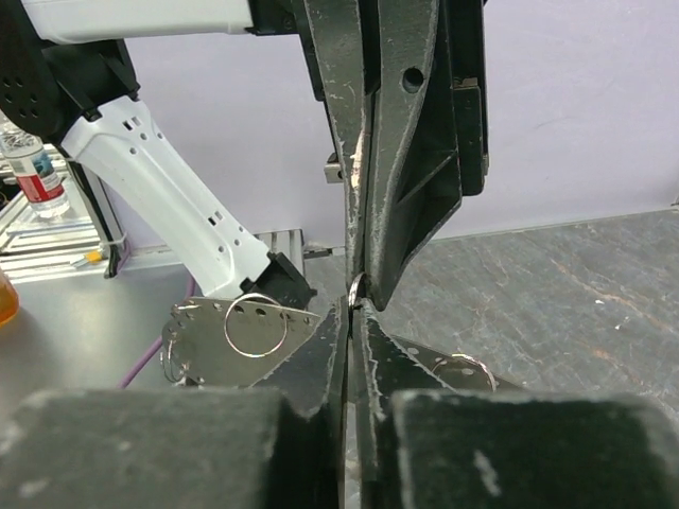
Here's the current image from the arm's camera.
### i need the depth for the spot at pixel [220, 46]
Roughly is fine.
62 cm.

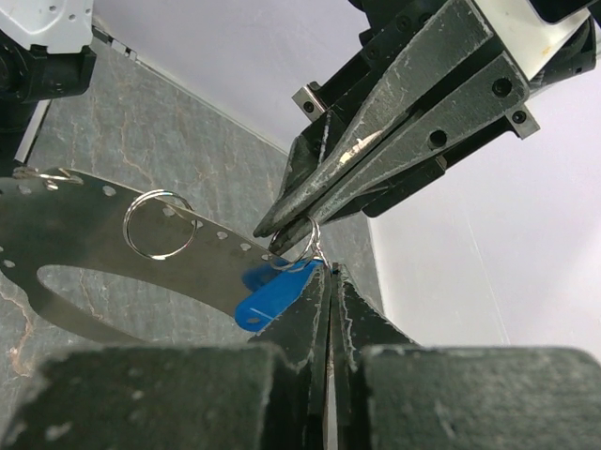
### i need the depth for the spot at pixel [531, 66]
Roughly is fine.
16 cm.

